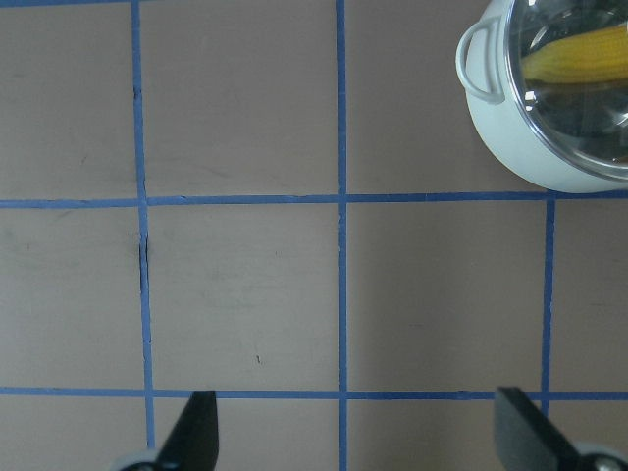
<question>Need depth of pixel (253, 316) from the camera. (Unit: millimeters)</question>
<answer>about 550 mm</answer>
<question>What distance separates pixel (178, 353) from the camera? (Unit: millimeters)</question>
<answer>about 558 mm</answer>
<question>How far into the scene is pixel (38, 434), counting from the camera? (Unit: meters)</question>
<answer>about 0.575 m</answer>
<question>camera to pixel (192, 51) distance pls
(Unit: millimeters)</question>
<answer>about 531 mm</answer>
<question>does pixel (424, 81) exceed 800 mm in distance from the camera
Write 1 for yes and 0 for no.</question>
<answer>0</answer>
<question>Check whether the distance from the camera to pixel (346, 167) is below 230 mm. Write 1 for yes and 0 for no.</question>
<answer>0</answer>
